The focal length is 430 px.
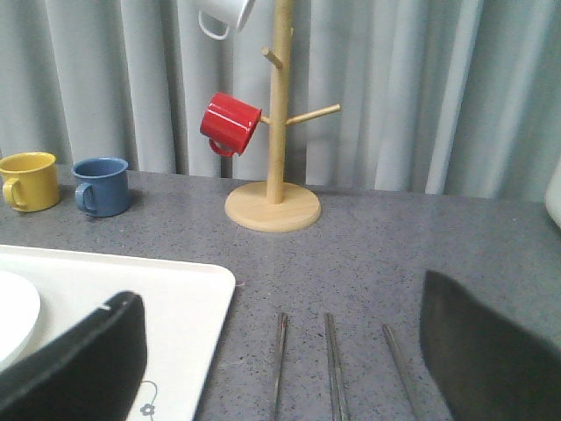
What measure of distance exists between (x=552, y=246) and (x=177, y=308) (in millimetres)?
512

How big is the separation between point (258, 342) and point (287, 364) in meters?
0.04

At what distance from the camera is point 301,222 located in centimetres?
62.2

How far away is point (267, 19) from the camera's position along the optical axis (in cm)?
66.5

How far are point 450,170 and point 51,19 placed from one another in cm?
69.7

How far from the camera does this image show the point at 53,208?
642mm

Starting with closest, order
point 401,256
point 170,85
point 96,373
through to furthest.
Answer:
point 96,373
point 401,256
point 170,85

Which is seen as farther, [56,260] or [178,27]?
[178,27]

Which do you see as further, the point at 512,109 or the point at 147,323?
the point at 512,109

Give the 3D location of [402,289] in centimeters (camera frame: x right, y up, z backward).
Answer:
(14.6, -10.5, -50.8)

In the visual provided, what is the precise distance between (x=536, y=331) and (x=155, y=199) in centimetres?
53.3

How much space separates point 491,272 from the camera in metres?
0.55

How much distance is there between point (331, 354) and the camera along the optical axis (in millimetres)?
416

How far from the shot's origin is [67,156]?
0.82m

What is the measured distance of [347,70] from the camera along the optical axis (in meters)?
0.69

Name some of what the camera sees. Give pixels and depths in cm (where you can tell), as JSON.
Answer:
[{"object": "white mug", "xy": [223, 13]}, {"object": "tray", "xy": [188, 290], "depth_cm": 48.6}]

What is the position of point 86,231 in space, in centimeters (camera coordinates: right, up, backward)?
(-25.9, -4.3, -58.9)

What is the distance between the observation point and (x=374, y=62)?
0.68 m
